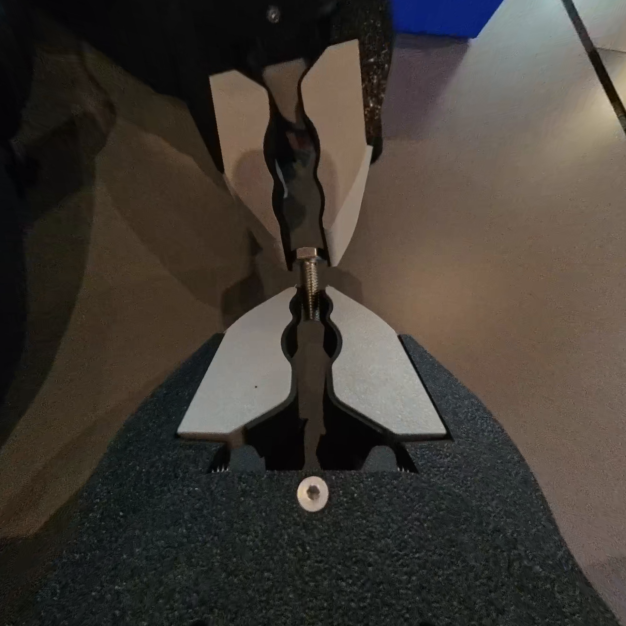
Q: 30 centimetres: is the steel bolt at (307, 281) farther than that from the camera? Reply YES or NO.
A: NO
Q: Of the point at (556, 115) and the point at (315, 22), is the latter farther from the camera? Reply YES or NO.
A: NO
Q: Can you tell how far the point at (617, 286) is from the camera?
A: Approx. 24.7 centimetres
Q: How far is the point at (389, 443) from where the picture was taken?
A: Approx. 6.1 centimetres
